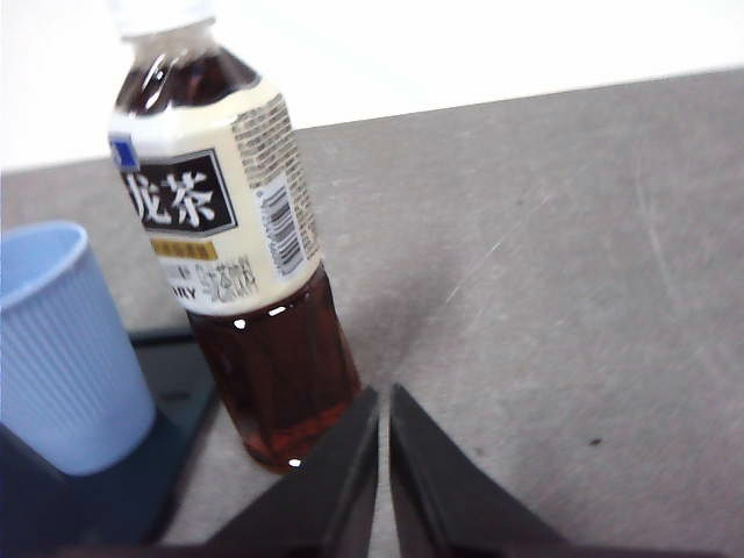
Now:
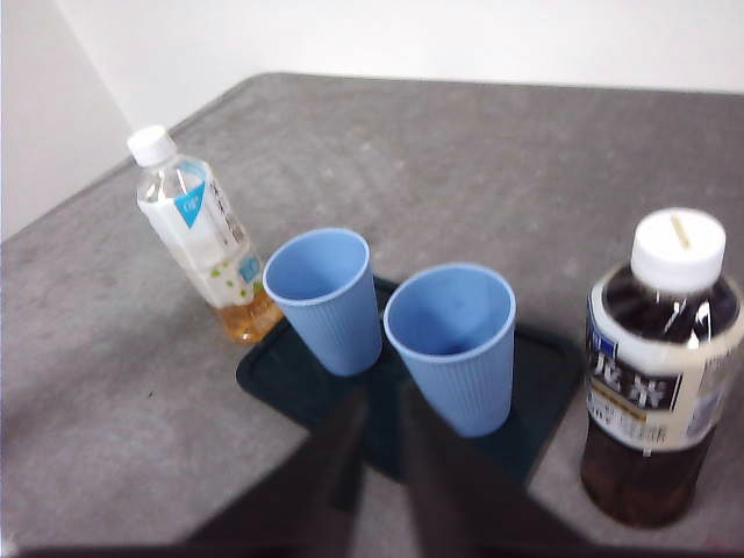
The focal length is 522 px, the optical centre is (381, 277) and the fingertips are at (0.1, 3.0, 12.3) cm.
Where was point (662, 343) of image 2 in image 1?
[170, 108]
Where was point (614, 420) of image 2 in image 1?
[196, 286]
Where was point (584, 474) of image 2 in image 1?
[245, 442]
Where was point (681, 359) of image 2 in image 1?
[201, 124]
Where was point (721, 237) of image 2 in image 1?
out of view
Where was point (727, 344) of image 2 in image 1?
[251, 101]
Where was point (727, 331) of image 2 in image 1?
[249, 87]
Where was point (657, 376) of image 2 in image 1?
[185, 161]
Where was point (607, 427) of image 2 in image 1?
[199, 307]
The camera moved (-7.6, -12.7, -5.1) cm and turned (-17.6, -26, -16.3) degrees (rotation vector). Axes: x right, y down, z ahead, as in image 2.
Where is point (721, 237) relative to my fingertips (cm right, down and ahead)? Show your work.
Same point in image 1: out of view, so can't triangulate
Depth by eye ≈ 19.7 cm
Right of the camera = (x − centre x) × depth / focal length = (721 − 381) × 19.7 / 522 = 12.8 cm
Down from the camera = (y − centre y) × depth / focal length = (237 − 277) × 19.7 / 522 = -1.5 cm
From the fingertips = (right, down, depth) − fingertips = (12.8, -1.5, 19.7) − (0.1, 3.0, 12.3) = (12.7, -4.5, 7.4) cm
Between the fingers? no
